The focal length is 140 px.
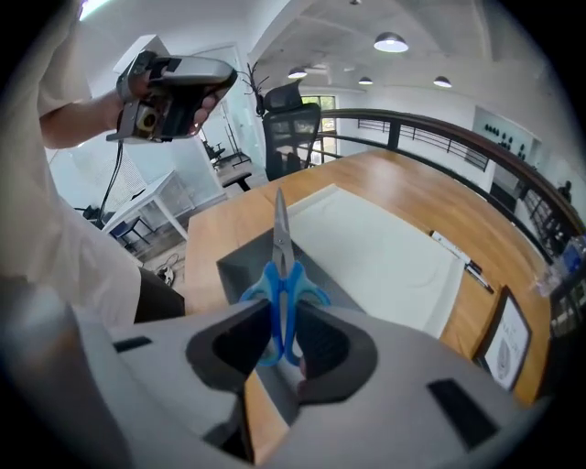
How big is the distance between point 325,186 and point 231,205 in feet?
1.010

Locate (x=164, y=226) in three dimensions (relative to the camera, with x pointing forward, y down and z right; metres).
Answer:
(1.762, -0.109, -1.958)

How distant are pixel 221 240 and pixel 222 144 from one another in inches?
185.09

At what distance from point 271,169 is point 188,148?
1533mm

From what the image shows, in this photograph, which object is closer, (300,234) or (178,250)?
(300,234)

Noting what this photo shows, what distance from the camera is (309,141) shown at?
64.3 centimetres

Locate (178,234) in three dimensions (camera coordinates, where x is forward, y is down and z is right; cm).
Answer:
(162.9, 1.9, -152.5)

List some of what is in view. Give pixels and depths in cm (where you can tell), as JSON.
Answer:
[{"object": "scissors", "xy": [282, 267]}, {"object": "thin black cable", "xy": [110, 185]}, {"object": "container", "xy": [233, 265], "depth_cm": 19.8}]

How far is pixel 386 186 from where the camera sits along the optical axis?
0.366 metres

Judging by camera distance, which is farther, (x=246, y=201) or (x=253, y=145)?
(x=253, y=145)

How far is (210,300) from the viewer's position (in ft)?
0.707

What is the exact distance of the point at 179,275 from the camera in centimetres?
117.5

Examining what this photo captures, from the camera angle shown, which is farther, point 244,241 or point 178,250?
point 178,250

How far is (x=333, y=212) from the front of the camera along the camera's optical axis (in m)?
0.208

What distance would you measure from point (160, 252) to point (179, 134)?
6.859ft

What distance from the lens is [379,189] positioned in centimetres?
36.2

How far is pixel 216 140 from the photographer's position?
3447 millimetres

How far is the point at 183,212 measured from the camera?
2.000 m
